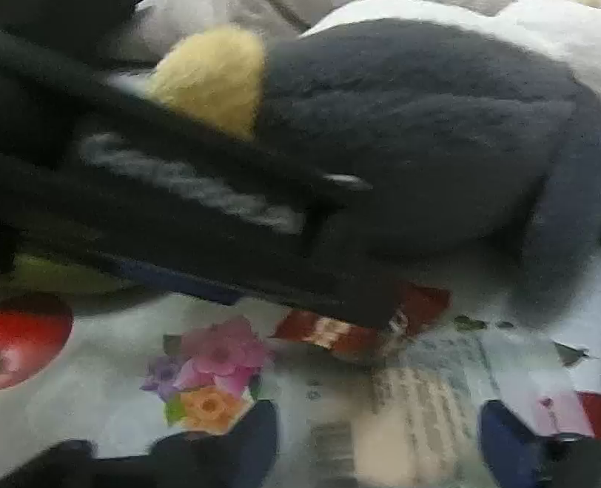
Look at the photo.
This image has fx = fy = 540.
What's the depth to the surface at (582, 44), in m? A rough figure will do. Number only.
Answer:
0.23
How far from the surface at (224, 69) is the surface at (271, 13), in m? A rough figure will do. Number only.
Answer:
0.38
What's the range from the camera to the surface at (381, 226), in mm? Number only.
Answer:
204
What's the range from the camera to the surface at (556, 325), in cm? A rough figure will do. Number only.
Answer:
21
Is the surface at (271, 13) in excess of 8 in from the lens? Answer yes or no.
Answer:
Yes.
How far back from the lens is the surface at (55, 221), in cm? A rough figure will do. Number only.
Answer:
9
